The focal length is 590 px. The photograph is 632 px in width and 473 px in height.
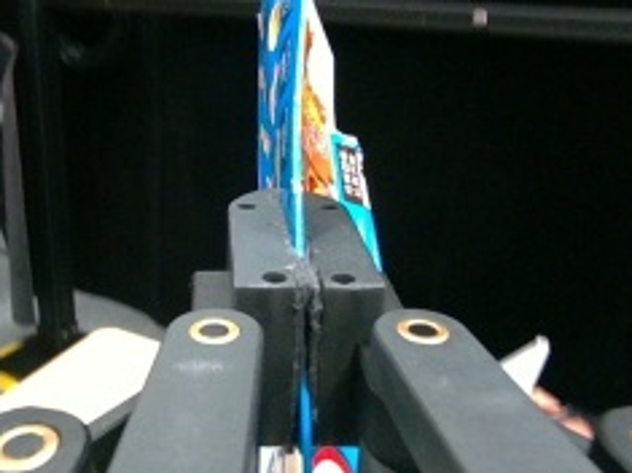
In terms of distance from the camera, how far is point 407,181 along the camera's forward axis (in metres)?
1.151

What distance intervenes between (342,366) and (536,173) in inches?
41.27

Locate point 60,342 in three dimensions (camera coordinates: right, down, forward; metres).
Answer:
(-0.765, 0.319, 1.660)

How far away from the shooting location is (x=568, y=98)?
3.324ft

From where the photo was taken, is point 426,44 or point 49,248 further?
point 49,248

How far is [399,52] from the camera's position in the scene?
3.562 feet

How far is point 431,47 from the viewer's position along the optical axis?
1.063m

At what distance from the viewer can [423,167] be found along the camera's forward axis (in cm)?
113.1

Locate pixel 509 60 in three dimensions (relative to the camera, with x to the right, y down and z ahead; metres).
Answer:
(0.317, -0.292, 1.026)

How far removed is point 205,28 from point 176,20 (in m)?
0.082

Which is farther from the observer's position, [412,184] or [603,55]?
[412,184]

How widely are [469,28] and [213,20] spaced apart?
540 mm

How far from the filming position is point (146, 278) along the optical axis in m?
1.570

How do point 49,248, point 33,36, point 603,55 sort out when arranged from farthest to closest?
point 49,248
point 33,36
point 603,55

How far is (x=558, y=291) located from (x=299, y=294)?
1107 millimetres

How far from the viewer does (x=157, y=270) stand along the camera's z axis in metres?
1.546

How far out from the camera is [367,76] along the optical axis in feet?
3.670

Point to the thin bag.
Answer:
(289,95)
